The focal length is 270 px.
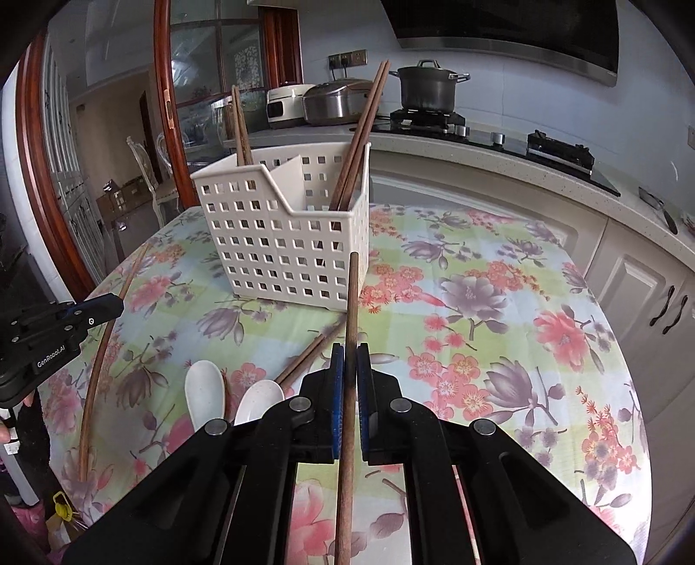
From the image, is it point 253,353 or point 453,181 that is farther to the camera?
point 453,181

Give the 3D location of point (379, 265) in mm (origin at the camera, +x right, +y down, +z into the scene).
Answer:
(38, -27, 329)

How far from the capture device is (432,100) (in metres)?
0.678

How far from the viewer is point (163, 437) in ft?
0.521

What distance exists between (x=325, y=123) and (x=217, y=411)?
1.111 meters

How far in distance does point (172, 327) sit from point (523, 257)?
18.64 inches

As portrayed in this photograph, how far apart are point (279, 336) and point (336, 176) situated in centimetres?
16.7

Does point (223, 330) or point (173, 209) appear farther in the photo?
point (173, 209)

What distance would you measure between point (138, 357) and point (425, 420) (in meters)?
0.303

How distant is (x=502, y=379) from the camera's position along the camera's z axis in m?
0.193

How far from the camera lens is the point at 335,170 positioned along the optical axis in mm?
249

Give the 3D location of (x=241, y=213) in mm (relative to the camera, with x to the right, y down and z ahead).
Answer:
(-94, -64, 214)

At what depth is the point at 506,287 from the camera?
0.284m

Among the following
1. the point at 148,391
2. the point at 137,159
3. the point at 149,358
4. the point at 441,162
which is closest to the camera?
the point at 148,391

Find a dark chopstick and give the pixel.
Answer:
[353, 304]

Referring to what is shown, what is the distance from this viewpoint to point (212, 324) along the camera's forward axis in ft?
0.862

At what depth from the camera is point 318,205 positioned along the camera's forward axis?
0.278m

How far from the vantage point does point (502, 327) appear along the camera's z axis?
0.779 feet
